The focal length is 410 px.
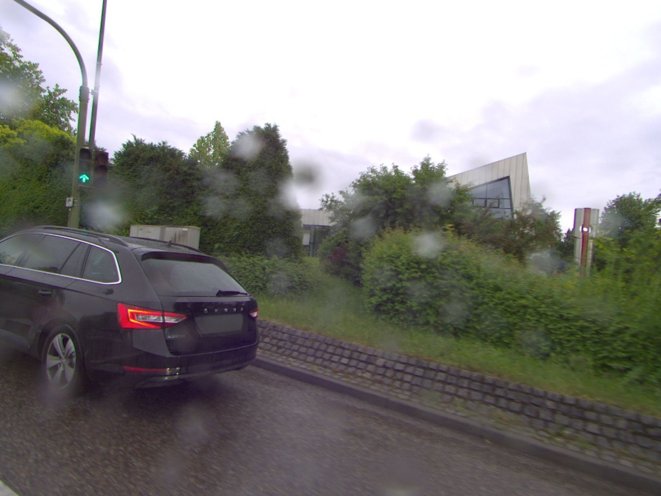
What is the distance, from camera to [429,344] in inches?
233

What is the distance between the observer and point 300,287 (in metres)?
9.21

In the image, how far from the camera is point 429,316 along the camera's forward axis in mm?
6981

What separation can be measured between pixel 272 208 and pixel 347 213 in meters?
6.04

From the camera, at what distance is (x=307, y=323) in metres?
6.41

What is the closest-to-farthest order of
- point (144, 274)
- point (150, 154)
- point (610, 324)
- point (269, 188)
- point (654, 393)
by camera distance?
point (144, 274), point (654, 393), point (610, 324), point (269, 188), point (150, 154)

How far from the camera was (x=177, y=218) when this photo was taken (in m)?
10.7

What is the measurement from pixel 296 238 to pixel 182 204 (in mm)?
3369

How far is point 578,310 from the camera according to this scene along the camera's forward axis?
6246 millimetres

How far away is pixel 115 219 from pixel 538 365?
1078 cm

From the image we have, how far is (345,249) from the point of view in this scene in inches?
586

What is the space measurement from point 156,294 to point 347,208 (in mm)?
11657

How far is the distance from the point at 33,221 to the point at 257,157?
7564mm

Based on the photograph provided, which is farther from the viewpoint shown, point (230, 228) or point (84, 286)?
point (230, 228)

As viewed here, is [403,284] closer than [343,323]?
No

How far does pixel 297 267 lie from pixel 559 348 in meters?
5.71

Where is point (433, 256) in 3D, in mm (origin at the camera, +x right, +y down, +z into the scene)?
(1874, 143, 7445)

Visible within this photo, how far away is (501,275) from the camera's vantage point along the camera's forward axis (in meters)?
7.42

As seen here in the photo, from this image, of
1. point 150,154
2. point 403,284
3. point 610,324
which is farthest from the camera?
point 150,154

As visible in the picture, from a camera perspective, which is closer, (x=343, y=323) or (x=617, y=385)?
(x=617, y=385)

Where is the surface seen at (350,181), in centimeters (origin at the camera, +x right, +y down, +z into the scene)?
(75, -236, 1521)

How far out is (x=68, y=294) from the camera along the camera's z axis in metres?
3.73

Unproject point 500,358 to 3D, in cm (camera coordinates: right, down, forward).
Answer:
(235, 147, 566)
